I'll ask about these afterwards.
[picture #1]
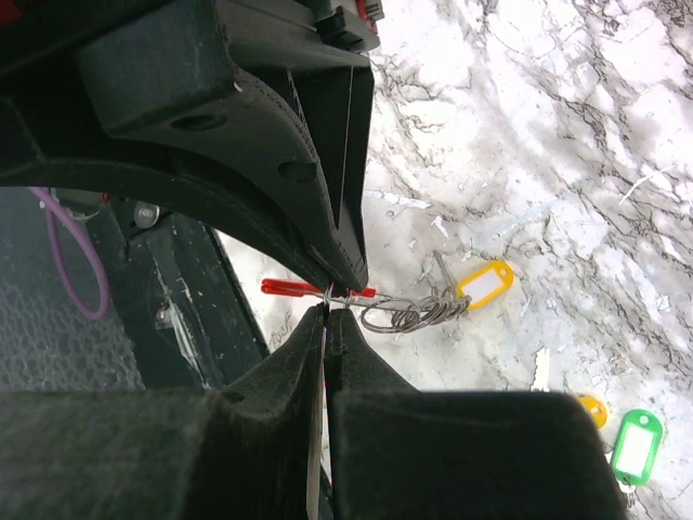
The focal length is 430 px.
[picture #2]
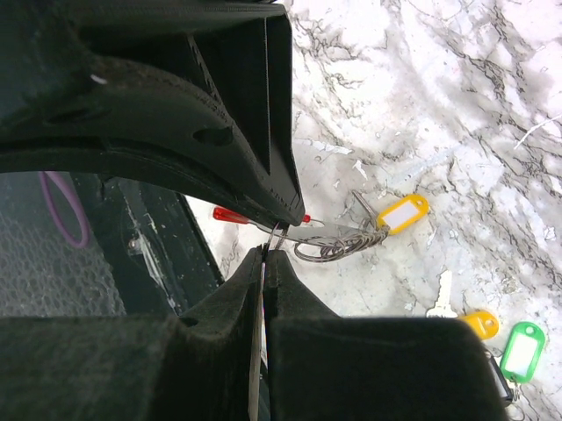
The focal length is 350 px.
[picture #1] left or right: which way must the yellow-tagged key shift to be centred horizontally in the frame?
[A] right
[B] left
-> B
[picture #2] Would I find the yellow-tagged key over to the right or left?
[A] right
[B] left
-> A
